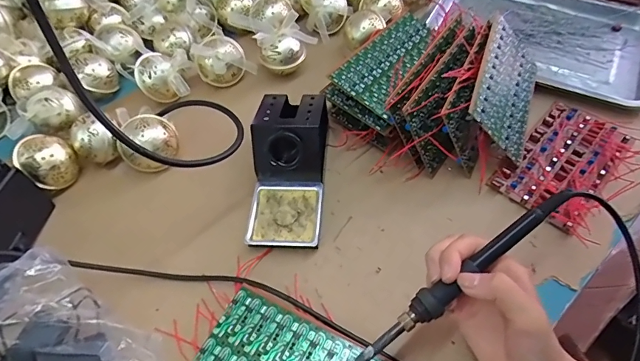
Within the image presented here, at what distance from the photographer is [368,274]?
15.17 inches

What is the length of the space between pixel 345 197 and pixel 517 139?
193mm

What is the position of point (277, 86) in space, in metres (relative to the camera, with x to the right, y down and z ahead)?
(-0.056, -0.128, 0.559)

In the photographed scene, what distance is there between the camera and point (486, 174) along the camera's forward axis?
42.6 cm

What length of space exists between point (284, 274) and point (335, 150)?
0.508ft

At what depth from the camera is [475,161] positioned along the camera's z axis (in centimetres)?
42.9

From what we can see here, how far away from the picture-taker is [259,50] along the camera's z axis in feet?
1.727

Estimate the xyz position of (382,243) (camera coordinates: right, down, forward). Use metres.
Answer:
(0.062, 0.062, 0.401)

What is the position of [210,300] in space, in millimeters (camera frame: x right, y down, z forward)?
(-100, 109, 385)

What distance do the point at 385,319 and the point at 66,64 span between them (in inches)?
12.34

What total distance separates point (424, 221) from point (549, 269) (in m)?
0.122

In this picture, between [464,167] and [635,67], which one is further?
[635,67]

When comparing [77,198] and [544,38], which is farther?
[544,38]

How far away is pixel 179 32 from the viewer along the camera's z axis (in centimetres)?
54.2

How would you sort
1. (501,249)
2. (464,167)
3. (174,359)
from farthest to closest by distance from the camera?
(464,167) > (174,359) > (501,249)

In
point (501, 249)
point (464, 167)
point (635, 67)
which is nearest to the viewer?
point (501, 249)

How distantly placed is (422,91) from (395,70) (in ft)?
0.249

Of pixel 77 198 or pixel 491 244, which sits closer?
pixel 491 244

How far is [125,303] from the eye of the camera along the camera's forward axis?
1.255 feet

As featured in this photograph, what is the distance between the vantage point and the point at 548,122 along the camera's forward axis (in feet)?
1.500

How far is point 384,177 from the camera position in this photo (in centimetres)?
44.7

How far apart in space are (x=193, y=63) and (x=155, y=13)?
11.0cm

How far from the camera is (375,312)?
0.363 metres
